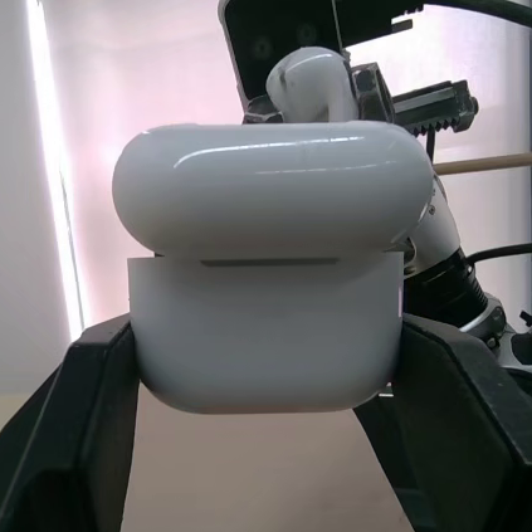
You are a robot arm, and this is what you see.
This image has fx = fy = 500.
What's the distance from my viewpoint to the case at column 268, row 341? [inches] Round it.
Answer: Maybe 3 inches.
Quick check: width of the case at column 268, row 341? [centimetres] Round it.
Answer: It's about 5 centimetres across.
